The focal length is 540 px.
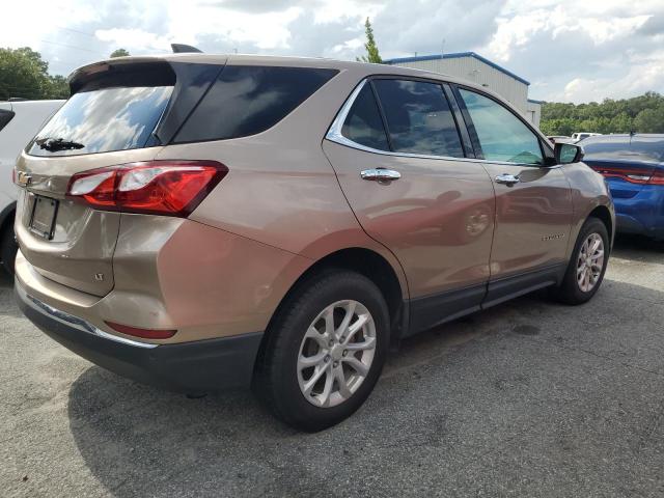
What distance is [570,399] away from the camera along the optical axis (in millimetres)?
2959

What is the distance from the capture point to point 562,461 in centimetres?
240

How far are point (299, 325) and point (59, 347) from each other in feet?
6.88

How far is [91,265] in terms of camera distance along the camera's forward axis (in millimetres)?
2164

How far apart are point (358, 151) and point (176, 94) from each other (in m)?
0.89

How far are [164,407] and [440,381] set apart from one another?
1.55m

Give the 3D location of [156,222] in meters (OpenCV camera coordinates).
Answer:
(-0.65, -0.10, 2.02)

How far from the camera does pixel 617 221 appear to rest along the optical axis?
643cm

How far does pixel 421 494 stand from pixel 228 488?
30.8 inches

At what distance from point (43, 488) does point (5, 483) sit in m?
0.17

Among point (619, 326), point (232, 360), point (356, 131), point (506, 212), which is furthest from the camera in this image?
point (619, 326)

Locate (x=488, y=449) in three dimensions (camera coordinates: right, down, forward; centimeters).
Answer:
(71, 92, 248)

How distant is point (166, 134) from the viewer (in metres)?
2.12

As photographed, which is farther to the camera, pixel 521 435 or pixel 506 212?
pixel 506 212

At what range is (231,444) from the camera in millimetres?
2512

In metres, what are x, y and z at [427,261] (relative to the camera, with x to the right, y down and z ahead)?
(0.53, 0.07, 2.99)

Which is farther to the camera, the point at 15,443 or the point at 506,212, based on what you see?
the point at 506,212

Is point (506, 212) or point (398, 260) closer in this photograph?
point (398, 260)

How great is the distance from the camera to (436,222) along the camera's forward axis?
297 centimetres

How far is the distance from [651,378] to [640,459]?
988 mm

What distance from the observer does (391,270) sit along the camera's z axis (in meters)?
2.83

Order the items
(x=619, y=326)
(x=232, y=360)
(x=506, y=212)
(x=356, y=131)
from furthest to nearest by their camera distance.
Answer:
(x=619, y=326), (x=506, y=212), (x=356, y=131), (x=232, y=360)

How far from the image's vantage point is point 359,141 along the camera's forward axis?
266 cm
